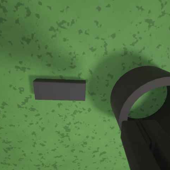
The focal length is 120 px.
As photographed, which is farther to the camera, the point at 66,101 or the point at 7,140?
the point at 7,140

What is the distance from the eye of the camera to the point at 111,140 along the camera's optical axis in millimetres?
206

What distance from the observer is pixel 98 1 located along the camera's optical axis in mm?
132

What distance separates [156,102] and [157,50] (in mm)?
78

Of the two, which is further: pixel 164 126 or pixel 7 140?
pixel 7 140

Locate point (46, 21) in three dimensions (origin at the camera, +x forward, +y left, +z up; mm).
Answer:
(140, 43, 71)

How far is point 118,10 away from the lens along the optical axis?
0.135 m

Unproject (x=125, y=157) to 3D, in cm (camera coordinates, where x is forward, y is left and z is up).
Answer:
(22.2, -7.5, -13.5)

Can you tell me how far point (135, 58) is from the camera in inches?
6.10

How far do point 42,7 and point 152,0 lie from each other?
121mm

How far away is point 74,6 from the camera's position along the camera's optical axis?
0.134 meters

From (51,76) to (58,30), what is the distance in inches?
2.29

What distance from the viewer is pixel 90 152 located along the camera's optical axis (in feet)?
0.705

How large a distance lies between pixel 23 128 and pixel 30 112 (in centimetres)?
3.3

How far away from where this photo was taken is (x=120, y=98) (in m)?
0.136

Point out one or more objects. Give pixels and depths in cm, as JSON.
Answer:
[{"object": "block", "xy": [59, 89], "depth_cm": 15.7}]

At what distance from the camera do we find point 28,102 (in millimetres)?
177
